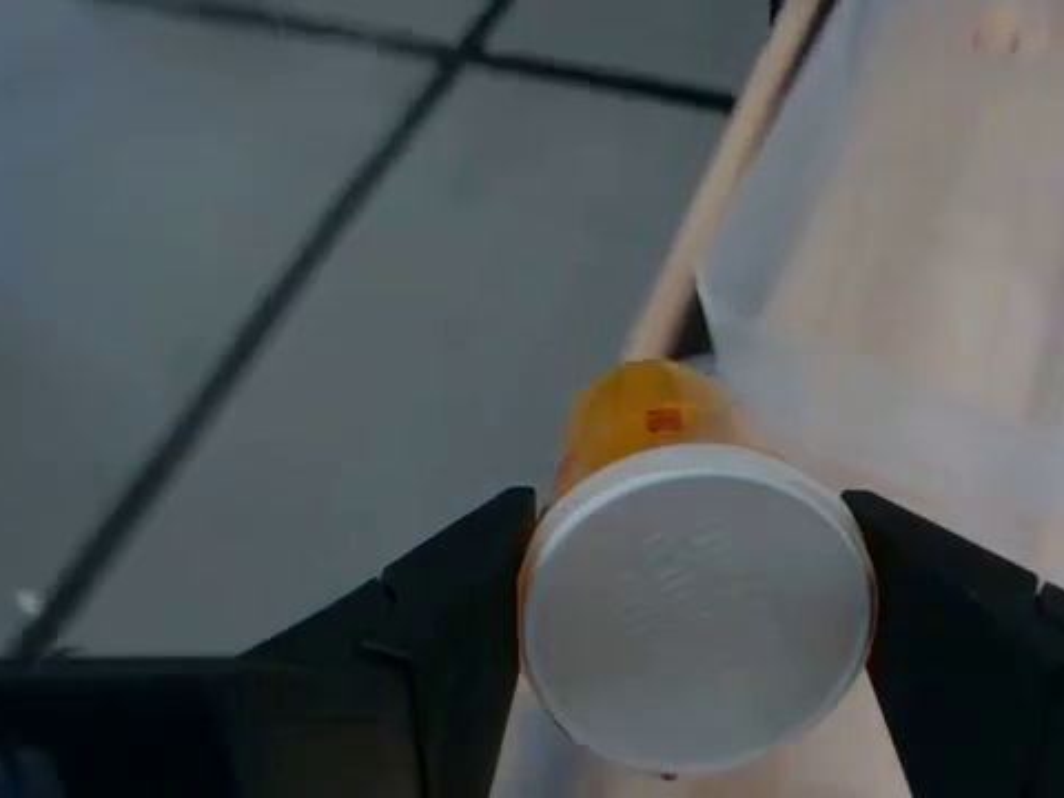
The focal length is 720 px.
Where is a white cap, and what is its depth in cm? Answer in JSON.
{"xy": [697, 577], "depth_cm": 8.0}
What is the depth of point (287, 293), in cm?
143.5
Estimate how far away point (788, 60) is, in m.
0.371
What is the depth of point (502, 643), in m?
0.087
